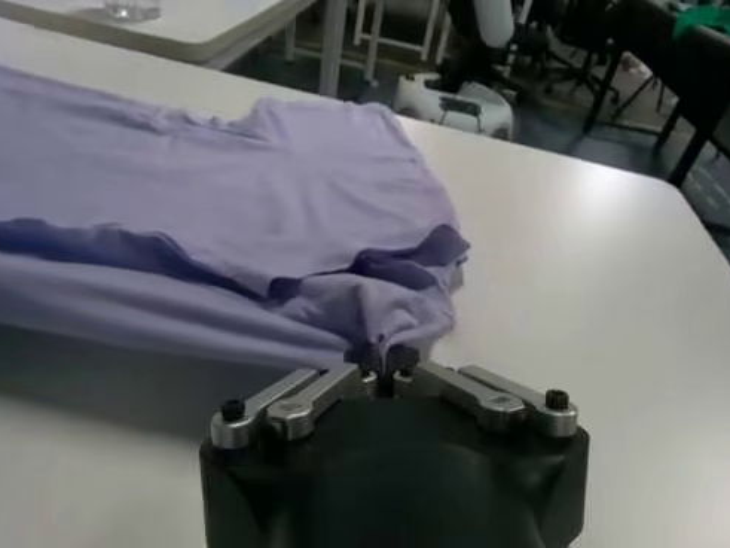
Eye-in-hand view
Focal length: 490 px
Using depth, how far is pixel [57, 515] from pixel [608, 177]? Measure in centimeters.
Straight line: 55.0 cm.
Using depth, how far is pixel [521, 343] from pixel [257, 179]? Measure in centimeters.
Straight line: 23.5 cm.
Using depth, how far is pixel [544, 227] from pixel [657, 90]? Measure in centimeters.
Straight line: 406.6 cm.
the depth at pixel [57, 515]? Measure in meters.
0.199 m from the camera.
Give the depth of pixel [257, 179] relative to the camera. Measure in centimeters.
The camera is 39.5 cm from pixel [257, 179].
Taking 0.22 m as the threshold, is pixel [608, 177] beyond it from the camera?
yes
